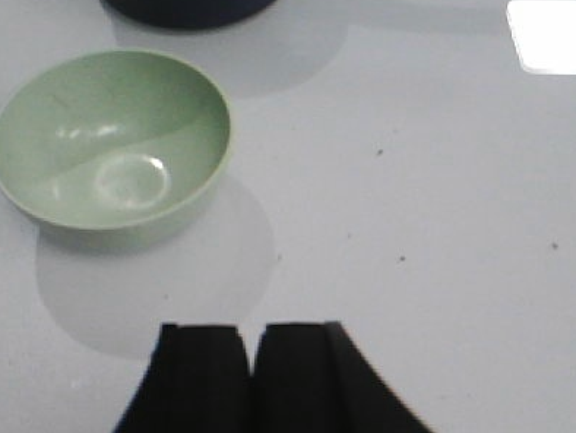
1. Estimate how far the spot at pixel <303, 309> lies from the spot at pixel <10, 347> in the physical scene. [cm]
15.7 centimeters
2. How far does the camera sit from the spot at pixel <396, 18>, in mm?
546 millimeters
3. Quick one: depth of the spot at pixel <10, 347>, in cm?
37.7 centimeters
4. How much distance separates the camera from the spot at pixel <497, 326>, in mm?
399 millimeters
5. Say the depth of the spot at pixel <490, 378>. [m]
0.382 meters
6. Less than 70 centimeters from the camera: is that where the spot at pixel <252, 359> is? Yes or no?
yes
